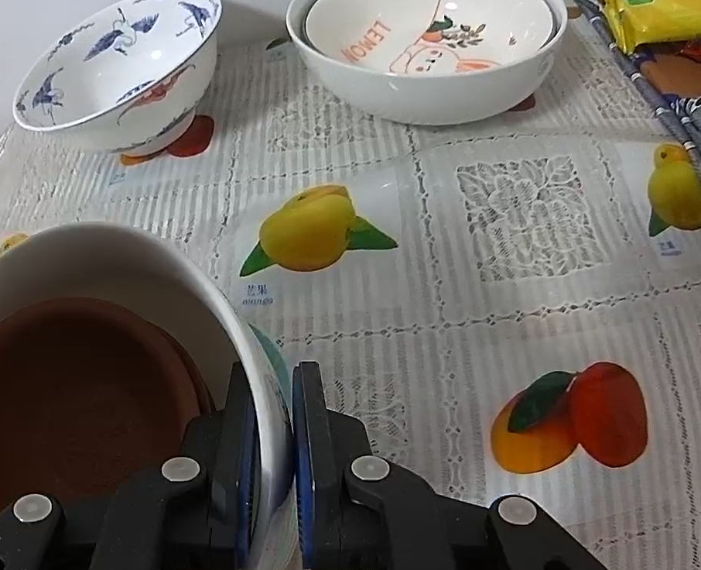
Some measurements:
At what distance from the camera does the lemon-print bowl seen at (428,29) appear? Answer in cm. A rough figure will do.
35
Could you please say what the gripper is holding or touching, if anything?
The gripper's jaws are around the rim of a white bowl with a brown dish inside it.
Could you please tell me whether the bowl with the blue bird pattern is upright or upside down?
Upright, tilted slightly
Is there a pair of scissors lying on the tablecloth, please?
No, there isn't.
